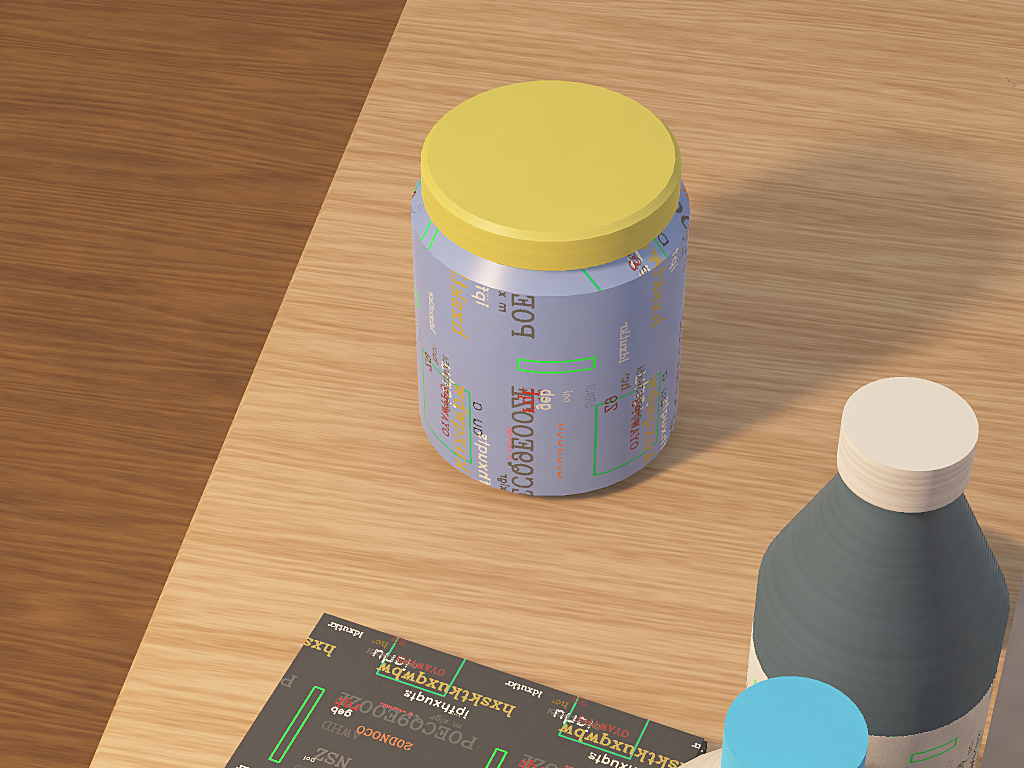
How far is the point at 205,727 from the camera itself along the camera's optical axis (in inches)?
26.66

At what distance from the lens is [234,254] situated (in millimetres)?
2036

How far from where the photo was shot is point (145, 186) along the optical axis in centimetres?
210.7

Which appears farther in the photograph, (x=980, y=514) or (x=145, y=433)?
(x=145, y=433)

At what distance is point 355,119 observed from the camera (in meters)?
2.181

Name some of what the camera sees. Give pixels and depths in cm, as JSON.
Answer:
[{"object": "jar", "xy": [549, 286], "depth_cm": 68.0}]

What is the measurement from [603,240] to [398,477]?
0.409 feet

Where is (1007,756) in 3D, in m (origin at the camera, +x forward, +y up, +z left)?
(0.622, -0.101, -0.134)

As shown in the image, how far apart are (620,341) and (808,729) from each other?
23.7 centimetres

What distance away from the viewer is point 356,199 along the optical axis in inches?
33.79

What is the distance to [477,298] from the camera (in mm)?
689

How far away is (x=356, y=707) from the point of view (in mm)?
657

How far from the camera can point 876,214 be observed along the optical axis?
851 mm

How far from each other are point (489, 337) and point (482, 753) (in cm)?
12.9

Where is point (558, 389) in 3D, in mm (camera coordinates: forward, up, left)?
(706, -2, -14)

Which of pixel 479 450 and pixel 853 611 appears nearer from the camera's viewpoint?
pixel 853 611

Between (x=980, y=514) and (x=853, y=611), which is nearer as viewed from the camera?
(x=853, y=611)

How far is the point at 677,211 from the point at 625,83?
21.9cm
